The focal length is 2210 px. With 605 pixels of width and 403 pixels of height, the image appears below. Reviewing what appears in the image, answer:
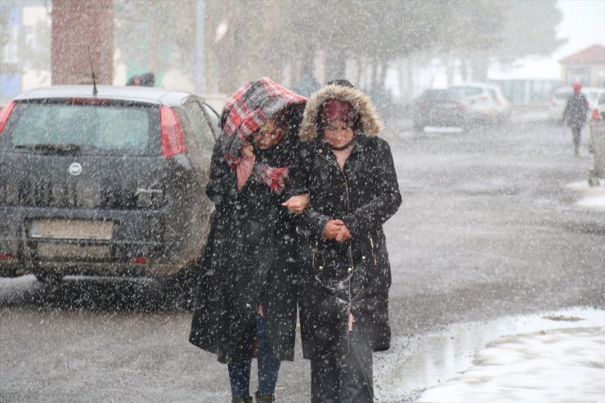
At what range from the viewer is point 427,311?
1623cm

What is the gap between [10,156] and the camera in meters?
15.5

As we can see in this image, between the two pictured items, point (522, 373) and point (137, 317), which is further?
point (137, 317)

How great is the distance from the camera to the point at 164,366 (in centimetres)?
1263

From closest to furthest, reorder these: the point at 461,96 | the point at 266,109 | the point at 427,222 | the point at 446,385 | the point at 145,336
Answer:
the point at 266,109, the point at 446,385, the point at 145,336, the point at 427,222, the point at 461,96

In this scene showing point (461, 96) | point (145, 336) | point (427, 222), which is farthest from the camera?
point (461, 96)

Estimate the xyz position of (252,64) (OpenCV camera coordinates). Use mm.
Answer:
(-1634, -4437, 71784)

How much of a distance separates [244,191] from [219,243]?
255 millimetres

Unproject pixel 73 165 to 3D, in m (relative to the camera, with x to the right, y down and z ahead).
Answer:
(-1.58, -0.25, 15.20)

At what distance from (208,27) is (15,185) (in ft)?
196

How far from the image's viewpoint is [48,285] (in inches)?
694

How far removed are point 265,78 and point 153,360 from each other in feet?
10.9

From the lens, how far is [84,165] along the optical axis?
49.8ft

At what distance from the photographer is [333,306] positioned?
9.43 metres

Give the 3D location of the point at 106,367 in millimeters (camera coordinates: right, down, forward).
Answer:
(-1113, 944, 12558)

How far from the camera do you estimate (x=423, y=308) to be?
1641cm

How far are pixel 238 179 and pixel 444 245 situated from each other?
13.6 metres

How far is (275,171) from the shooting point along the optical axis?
382 inches

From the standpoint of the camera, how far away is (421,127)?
76.0 m

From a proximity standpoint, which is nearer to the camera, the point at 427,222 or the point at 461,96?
the point at 427,222

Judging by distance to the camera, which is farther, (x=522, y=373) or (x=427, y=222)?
(x=427, y=222)

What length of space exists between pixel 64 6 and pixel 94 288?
1845 centimetres

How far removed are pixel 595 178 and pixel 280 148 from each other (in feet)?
99.1
